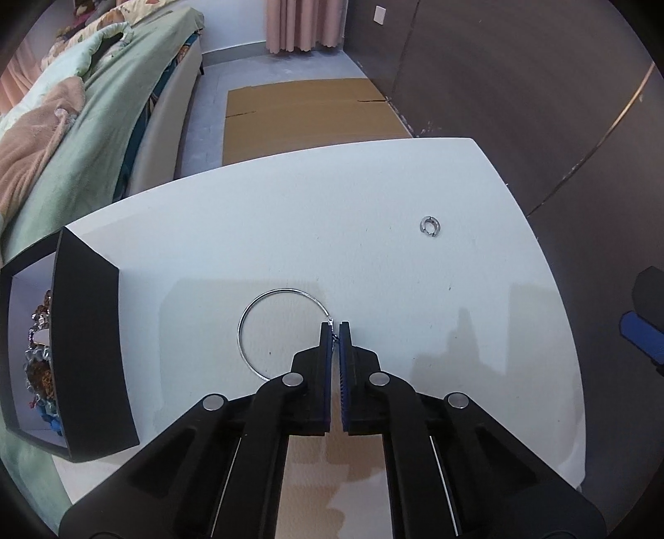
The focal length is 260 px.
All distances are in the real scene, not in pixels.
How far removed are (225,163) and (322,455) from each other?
2.763ft

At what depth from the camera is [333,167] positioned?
171 mm

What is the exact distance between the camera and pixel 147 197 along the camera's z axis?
0.497 ft

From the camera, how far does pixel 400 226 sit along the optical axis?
0.16 m

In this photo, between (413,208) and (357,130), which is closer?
(413,208)

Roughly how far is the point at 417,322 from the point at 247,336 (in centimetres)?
9.3

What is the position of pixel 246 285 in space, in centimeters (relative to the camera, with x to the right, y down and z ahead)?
(-4.8, 1.1, 13.6)

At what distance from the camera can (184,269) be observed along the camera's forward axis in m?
0.14

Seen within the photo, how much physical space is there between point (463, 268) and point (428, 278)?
0.092ft

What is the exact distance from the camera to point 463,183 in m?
0.18

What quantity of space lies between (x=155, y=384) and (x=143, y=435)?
0.04 meters

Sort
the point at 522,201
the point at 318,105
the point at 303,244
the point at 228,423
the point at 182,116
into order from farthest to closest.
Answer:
the point at 318,105 > the point at 182,116 > the point at 522,201 > the point at 303,244 > the point at 228,423

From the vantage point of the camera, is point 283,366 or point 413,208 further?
point 413,208

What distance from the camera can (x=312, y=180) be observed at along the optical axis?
16.5 centimetres

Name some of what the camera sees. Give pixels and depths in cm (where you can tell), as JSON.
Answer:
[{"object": "small silver ring", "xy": [430, 225]}, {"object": "dark wall", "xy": [519, 83]}, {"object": "white table", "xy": [332, 207], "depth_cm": 15.8}, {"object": "black jewelry box", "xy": [89, 348]}, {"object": "large thin silver hoop", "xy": [249, 315]}]

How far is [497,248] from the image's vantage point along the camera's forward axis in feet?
0.51

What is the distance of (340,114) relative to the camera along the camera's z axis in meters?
0.87

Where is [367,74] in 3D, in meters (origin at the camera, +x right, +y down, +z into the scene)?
(0.181, -0.977, 1.021)
